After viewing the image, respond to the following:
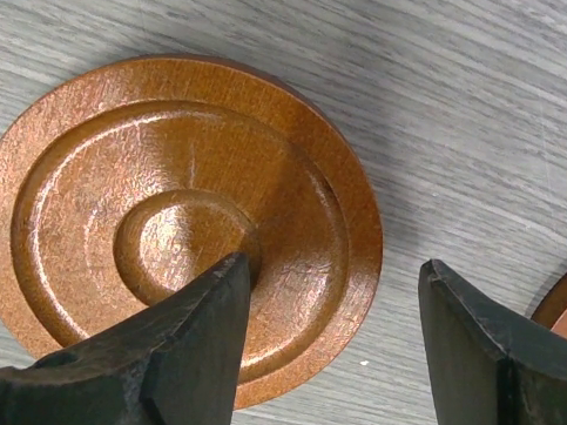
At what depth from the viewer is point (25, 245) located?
0.147 meters

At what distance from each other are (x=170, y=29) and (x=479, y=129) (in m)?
0.089

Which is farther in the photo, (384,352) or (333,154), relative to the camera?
(384,352)

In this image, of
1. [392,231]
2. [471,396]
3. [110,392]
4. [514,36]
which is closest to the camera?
[110,392]

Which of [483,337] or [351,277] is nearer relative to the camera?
[483,337]

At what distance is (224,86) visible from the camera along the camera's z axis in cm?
13.0

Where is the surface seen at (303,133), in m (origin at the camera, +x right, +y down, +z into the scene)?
(0.006, -0.021, 0.134)

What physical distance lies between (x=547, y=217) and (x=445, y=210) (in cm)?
3.5

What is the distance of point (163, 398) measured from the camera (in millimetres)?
81

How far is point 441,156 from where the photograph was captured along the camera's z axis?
0.477ft

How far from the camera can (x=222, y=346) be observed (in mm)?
118

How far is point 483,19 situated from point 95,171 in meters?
0.111

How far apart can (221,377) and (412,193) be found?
0.248ft

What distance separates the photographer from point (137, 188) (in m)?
0.142

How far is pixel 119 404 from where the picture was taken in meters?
0.066

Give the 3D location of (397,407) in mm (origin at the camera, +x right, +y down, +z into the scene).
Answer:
(42, 71, 182)

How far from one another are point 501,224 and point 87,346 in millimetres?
123

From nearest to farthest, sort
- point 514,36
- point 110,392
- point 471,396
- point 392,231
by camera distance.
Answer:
1. point 110,392
2. point 471,396
3. point 514,36
4. point 392,231

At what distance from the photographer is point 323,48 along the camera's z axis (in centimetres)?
13.3

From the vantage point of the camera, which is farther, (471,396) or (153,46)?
(153,46)

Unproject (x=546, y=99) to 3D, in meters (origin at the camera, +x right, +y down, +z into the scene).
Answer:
(0.077, -0.033, 0.139)

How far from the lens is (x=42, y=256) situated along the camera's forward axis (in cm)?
14.9
